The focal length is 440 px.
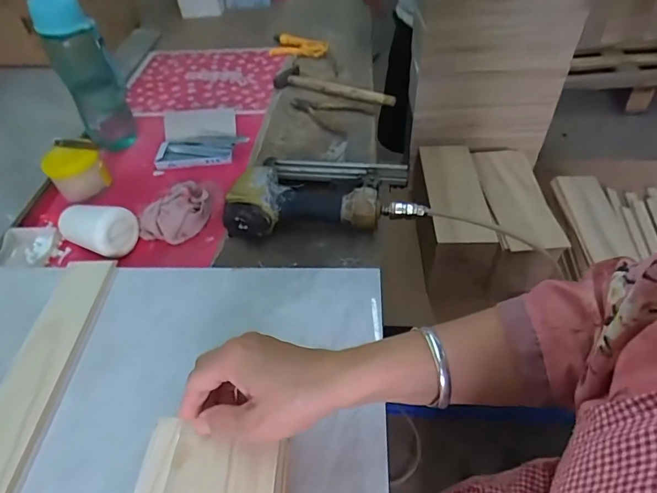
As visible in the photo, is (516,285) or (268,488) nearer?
(268,488)

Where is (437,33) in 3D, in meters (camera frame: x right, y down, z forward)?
(0.192, -0.373, 0.775)

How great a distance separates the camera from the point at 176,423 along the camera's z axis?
0.350 m

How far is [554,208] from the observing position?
3.094ft

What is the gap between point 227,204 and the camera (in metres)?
0.548

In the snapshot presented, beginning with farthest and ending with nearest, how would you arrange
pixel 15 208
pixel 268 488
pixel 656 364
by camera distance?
pixel 15 208
pixel 268 488
pixel 656 364

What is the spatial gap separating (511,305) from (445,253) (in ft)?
1.359

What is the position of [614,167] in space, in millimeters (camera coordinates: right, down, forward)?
(712, -196, 1104)

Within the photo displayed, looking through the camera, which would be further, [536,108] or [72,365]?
[536,108]

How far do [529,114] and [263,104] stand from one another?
0.536 meters

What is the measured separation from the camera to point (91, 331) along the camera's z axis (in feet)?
1.614

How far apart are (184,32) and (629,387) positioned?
1328 mm

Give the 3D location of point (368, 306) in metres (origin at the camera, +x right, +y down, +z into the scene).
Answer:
(0.045, 0.067, 0.495)

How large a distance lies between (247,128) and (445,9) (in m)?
0.392

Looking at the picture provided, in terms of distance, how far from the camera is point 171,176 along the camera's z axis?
70.7 cm

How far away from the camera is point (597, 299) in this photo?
0.320 metres

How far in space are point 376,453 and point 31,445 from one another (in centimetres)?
31.0

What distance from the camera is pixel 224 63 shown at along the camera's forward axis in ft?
3.185

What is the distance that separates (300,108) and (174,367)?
0.534 m

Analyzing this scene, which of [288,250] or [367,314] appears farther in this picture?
[288,250]

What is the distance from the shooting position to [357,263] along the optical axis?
55.4 cm

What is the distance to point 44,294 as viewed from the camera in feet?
1.725

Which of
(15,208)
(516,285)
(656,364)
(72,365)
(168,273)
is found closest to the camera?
(656,364)
